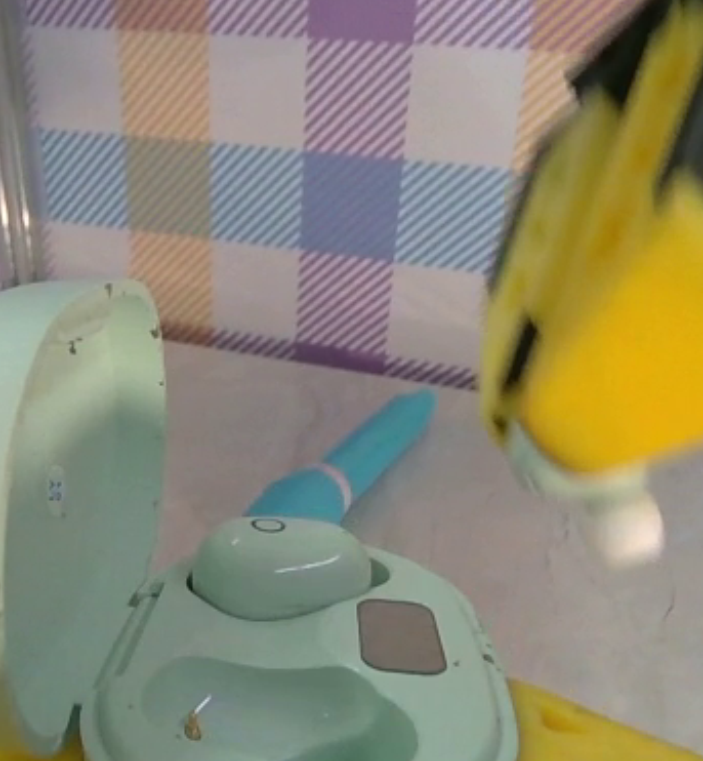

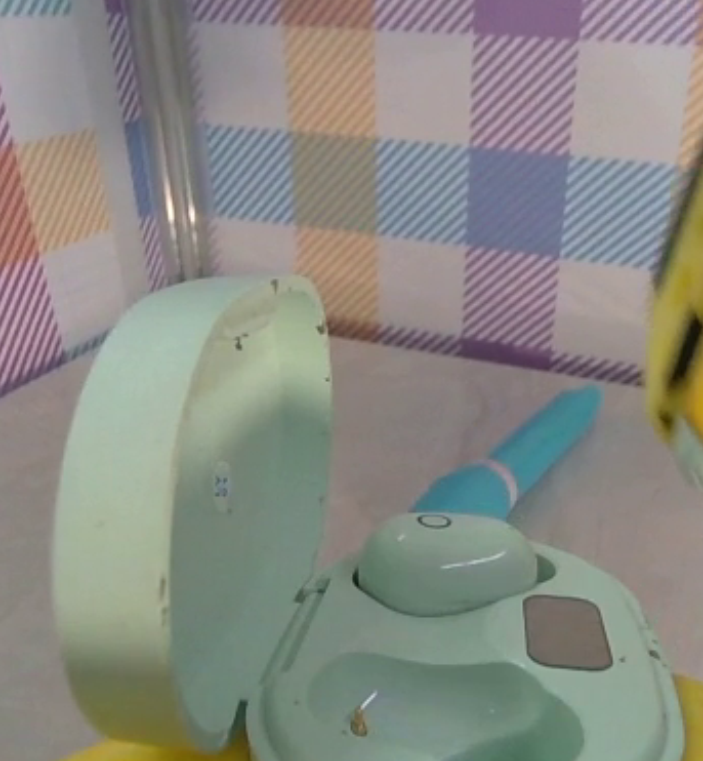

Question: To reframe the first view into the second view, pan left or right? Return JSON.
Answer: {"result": "left"}

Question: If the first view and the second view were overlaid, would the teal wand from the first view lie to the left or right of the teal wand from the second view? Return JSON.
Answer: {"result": "left"}

